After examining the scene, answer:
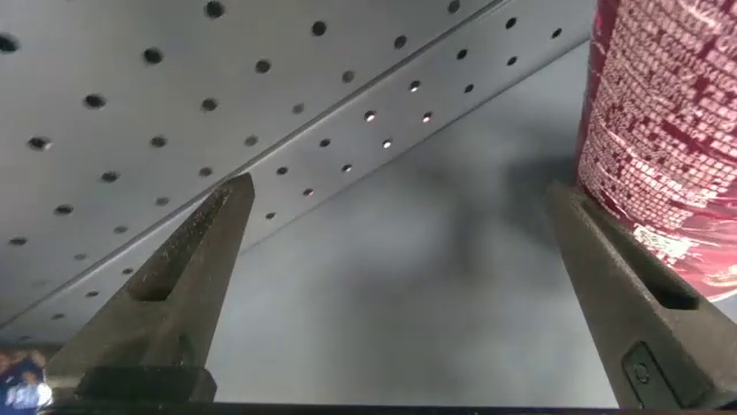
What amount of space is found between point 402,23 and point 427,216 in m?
0.088

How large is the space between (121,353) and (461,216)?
0.148 metres

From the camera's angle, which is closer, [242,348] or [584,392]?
[584,392]

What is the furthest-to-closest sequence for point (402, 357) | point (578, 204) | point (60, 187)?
point (402, 357)
point (60, 187)
point (578, 204)

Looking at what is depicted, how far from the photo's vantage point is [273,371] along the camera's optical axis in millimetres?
186

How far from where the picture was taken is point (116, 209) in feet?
0.514

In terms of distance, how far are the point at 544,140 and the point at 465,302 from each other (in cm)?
8.8

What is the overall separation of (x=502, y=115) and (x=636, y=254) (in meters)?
0.120

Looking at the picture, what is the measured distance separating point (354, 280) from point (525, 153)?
0.105m

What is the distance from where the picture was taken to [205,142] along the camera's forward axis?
0.149m

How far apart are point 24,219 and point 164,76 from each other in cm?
8.2

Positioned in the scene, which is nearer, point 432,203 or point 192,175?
point 192,175

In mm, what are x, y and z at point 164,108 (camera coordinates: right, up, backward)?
(-71, 36, -131)

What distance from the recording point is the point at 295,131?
6.41 inches

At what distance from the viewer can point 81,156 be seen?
0.132 metres

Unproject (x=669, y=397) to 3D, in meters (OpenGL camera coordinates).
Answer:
(0.059, -0.036, -0.072)

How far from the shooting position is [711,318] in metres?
0.075

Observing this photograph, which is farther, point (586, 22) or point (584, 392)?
point (586, 22)

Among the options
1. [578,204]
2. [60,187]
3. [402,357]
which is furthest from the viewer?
[402,357]

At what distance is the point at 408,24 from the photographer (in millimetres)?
144

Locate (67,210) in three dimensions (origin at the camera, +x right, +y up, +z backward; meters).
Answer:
(-0.119, 0.000, -0.147)

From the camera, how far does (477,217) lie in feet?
0.589

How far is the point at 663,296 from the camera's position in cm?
8.5
